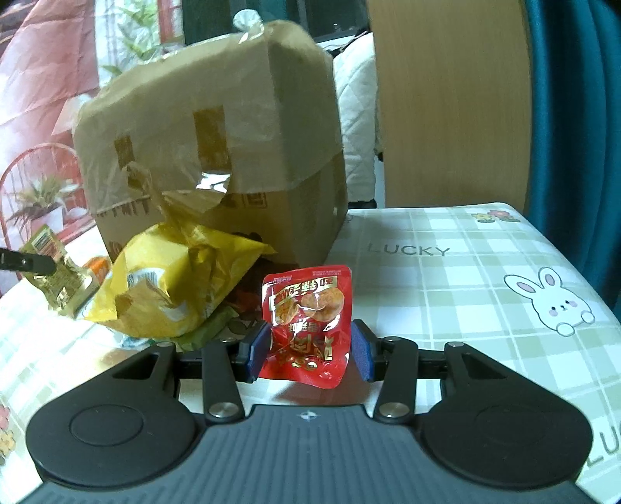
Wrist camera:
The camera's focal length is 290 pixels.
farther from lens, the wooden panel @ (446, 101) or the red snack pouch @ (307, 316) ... wooden panel
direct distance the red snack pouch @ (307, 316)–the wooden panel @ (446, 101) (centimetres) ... 50.2
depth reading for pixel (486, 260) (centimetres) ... 26.6
